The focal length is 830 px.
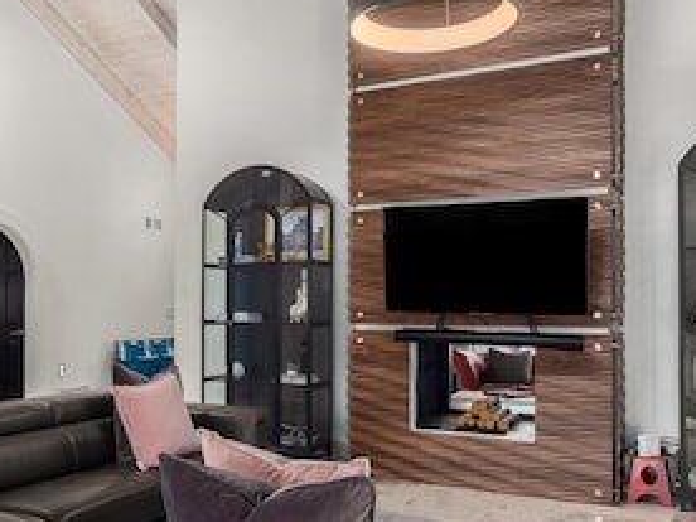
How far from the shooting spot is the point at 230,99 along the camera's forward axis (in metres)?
6.92

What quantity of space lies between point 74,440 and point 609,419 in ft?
10.5

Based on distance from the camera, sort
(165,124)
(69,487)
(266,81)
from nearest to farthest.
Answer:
(69,487), (266,81), (165,124)

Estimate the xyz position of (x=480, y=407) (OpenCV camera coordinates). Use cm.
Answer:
(85, 98, 569)

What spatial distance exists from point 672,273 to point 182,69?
4144 mm

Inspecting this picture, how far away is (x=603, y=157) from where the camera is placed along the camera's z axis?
17.4 ft

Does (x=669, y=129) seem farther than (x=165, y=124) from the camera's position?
No

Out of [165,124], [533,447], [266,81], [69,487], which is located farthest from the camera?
[165,124]

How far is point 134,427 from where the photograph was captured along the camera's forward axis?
147 inches

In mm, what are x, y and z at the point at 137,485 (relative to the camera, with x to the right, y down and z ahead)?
(-909, 968, 3451)

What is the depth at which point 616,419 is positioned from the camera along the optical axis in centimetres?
529

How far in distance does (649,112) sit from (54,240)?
552 cm

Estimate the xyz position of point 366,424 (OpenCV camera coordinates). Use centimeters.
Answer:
(11, 115, 588)

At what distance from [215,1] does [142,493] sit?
190 inches

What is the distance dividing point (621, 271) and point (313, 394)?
2228 millimetres

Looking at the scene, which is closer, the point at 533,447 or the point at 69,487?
the point at 69,487

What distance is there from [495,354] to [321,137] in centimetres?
217

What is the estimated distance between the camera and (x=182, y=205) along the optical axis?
708 cm

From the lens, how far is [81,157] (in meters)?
8.57

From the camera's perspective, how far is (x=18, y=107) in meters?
7.78

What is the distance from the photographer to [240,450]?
222 centimetres

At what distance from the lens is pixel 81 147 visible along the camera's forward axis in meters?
8.58
